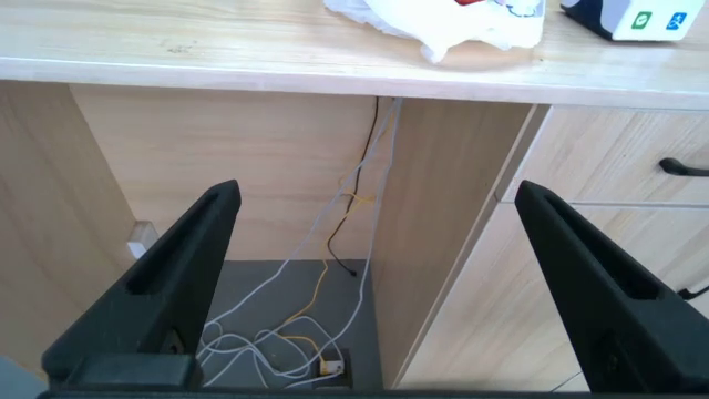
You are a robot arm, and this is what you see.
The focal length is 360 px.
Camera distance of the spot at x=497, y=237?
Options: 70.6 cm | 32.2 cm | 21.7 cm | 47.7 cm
47.7 cm
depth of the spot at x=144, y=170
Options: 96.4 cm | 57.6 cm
96.4 cm
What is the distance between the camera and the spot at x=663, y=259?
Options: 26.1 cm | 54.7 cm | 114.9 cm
54.7 cm
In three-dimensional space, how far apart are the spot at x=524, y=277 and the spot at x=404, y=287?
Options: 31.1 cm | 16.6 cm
31.1 cm
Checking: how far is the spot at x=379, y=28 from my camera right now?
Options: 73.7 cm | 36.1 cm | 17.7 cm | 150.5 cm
36.1 cm
